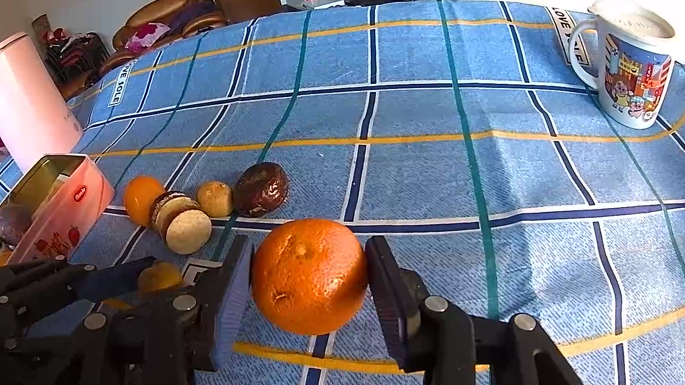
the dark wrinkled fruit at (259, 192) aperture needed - 4 centimeters
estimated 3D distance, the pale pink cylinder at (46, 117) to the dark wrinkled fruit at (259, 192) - 41 centimeters
